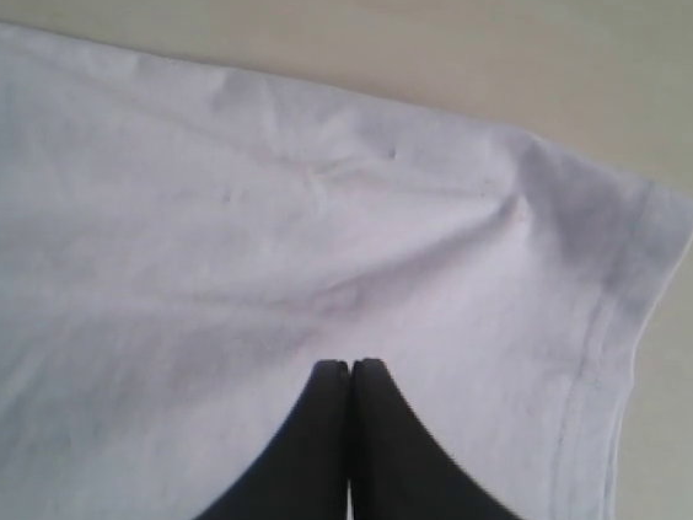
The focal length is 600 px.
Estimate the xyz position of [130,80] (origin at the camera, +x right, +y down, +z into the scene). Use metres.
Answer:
(-0.084, -0.070, 0.234)

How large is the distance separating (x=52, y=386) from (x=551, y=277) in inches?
7.95

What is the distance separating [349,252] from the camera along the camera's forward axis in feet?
0.82

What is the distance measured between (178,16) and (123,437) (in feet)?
0.56

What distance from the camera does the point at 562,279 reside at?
262 mm

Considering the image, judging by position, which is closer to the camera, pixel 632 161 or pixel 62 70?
pixel 62 70

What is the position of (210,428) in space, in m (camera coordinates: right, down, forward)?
(-0.052, 0.064, 0.234)

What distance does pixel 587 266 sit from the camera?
26.4 cm

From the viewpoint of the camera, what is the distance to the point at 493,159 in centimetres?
26.6

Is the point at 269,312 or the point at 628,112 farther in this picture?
the point at 628,112

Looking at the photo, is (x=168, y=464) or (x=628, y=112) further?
(x=628, y=112)

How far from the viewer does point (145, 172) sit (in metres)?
0.23

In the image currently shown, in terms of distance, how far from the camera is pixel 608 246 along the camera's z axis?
0.27 meters

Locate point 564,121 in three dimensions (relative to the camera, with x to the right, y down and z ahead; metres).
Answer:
(0.098, -0.063, 0.273)

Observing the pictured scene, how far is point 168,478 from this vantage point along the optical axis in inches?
9.03

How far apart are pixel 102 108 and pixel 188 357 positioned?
0.329 ft

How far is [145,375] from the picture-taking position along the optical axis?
227 mm

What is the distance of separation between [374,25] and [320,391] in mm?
211

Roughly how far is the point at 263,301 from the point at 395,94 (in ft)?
0.36

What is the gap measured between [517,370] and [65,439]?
17.6 cm

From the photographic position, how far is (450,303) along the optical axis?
0.836 ft
